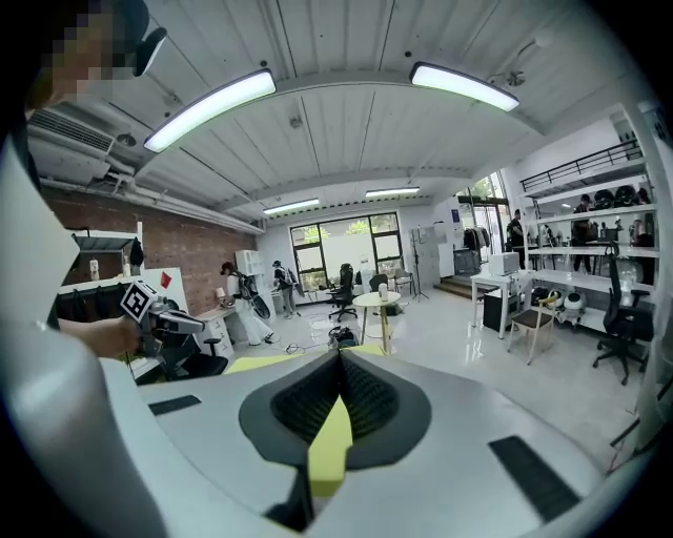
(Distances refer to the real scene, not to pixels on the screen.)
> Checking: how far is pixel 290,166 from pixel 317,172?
0.73 m
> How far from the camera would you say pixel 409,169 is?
3.79 m
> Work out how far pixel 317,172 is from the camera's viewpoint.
3.66 m
